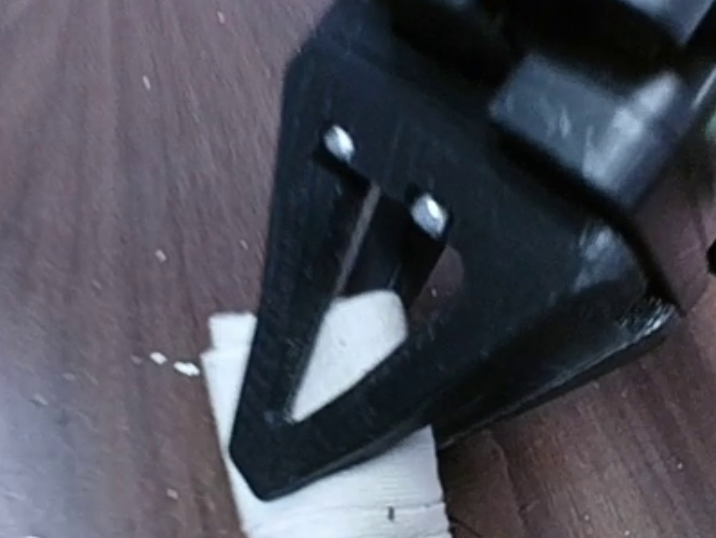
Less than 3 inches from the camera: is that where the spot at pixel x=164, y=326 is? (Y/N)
N.
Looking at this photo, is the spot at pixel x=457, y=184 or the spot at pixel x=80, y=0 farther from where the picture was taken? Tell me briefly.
The more distant is the spot at pixel x=80, y=0.
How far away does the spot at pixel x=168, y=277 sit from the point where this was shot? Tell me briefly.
The camera is 5.8 inches from the spot at pixel x=168, y=277.
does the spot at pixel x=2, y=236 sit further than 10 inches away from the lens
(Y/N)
N.
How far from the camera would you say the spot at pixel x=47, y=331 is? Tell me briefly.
The depth is 5.1 inches.
